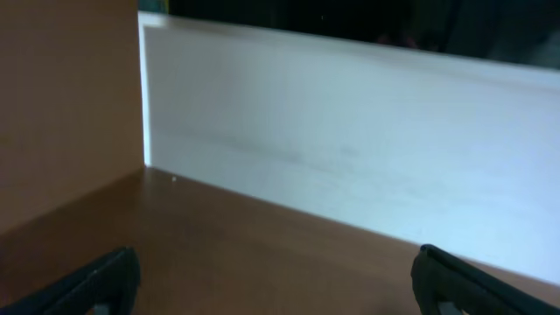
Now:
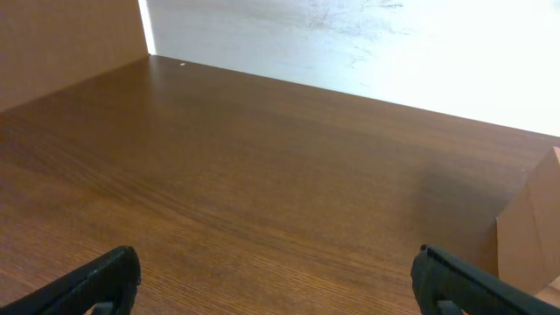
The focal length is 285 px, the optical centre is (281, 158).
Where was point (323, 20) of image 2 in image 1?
[298, 157]
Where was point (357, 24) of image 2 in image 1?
[326, 163]
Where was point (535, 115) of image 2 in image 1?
[475, 248]
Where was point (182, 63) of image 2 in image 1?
[174, 177]
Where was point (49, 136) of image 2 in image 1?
[43, 263]
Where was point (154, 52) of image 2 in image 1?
[150, 163]
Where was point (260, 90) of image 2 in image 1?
[241, 211]
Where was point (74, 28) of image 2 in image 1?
[85, 152]
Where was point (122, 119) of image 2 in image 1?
[114, 243]
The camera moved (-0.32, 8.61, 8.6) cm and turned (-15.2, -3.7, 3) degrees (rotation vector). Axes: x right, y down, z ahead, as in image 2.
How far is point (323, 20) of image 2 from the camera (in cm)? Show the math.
In image 1: (298, 157)
Lens distortion: small
Corrected for the turn = (298, 157) rotated by (15.2, 3.7, -3) degrees = (316, 78)
Shift in y = 78 − 20 = 58 px
Pixels from centre = 78 − 158 = -80 px
Depth = (focal length × move down − pixels from centre × move ahead) ÷ shift = (285 × 8.61 − (-80) × 8.6) ÷ 58 = (2453.85 − (-688)) ÷ 58 = 3141.85 ÷ 58 = 54.2 cm
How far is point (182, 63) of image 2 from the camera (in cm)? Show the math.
In image 1: (174, 177)
Lens distortion: small
Corrected for the turn = (174, 177) rotated by (15.2, 3.7, -3) degrees = (192, 106)
Shift in y = 106 − 63 = 43 px
Pixels from centre = 106 − 158 = -52 px
Depth = (focal length × move down − pixels from centre × move ahead) ÷ shift = (285 × 8.61 − (-52) × 8.6) ÷ 43 = (2453.85 − (-447.2)) ÷ 43 = 2901.05 ÷ 43 = 67.5 cm
